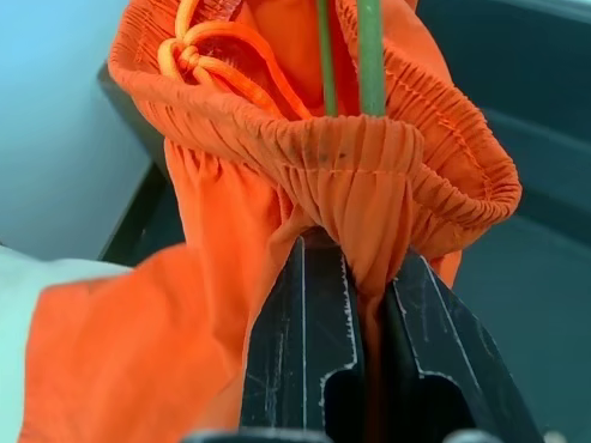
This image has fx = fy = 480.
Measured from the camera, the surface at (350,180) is 6.6 cm away.
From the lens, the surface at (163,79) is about 11.3 cm away.
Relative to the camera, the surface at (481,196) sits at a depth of 9.6 cm.
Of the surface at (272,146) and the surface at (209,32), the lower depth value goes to the surface at (272,146).
